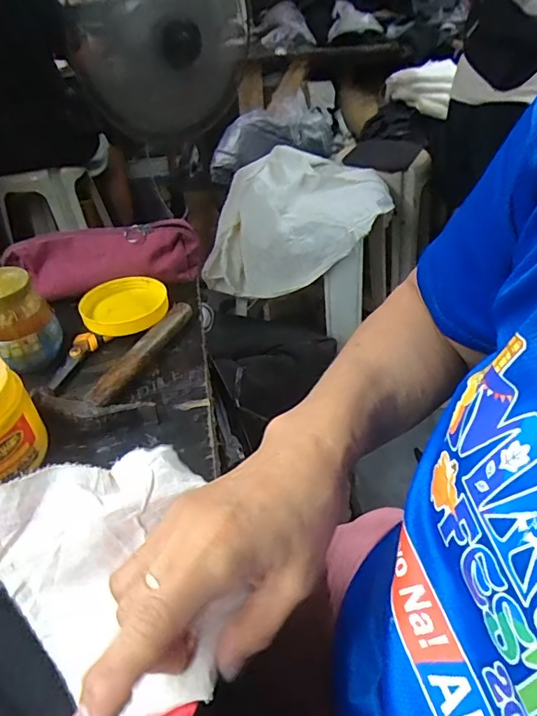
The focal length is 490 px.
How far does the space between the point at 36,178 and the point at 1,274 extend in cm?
129.6

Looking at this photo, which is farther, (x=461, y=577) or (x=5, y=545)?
(x=5, y=545)

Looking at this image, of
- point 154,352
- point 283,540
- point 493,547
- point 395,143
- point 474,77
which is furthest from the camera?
point 395,143

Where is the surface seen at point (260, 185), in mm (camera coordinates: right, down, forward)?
(-18, -394, 1112)

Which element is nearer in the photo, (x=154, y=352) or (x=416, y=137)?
(x=154, y=352)

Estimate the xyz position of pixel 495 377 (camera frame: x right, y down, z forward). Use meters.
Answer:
(0.097, 0.008, 0.208)

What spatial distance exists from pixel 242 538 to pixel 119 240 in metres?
0.448

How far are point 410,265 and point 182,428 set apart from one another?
119.9 centimetres

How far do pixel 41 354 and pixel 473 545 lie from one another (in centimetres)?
42.1

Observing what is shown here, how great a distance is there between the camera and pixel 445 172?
1451 millimetres

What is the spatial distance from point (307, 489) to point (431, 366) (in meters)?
0.152

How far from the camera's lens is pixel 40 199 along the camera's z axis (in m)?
1.640

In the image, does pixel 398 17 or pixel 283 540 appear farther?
pixel 398 17

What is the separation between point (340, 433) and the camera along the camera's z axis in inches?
10.88

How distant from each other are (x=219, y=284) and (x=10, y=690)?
109.3 cm

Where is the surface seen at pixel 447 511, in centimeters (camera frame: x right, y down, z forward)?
(8.2, 7.1, 22.4)

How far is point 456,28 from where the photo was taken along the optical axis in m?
1.537

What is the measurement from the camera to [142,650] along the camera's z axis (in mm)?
183

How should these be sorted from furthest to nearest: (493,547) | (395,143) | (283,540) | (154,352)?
1. (395,143)
2. (154,352)
3. (283,540)
4. (493,547)

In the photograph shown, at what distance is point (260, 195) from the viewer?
111.4 centimetres

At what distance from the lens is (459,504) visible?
0.216 metres

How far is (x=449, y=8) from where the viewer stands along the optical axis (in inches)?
59.27

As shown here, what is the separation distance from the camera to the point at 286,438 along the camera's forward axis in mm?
273
